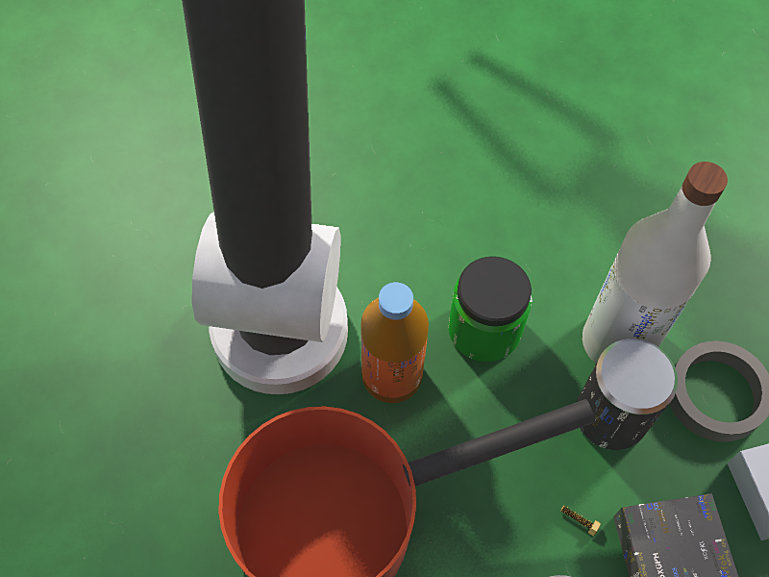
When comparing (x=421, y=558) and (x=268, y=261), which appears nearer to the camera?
(x=268, y=261)

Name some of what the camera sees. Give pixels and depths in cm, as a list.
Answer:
- bottle (393,344): 85.4 cm

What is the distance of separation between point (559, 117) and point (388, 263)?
0.932 ft

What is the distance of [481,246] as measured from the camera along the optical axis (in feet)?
3.456

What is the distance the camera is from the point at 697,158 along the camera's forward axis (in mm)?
1112

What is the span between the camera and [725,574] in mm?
857

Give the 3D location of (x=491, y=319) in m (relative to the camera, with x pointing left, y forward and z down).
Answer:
(-0.101, 0.906, 0.030)

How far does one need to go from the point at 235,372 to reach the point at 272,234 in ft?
0.703

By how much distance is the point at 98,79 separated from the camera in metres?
1.155

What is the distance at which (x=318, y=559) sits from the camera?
89.1 cm

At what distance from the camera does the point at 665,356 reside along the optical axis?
0.875 meters

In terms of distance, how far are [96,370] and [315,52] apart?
47.3cm

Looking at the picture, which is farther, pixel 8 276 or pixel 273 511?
pixel 8 276

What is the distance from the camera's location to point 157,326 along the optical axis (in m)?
1.004

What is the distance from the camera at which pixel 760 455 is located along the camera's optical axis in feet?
2.974

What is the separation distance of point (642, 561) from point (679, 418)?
0.539 feet

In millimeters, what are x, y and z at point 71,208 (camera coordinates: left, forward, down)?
(349, 1070, -90)

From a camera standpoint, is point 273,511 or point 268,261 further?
point 273,511
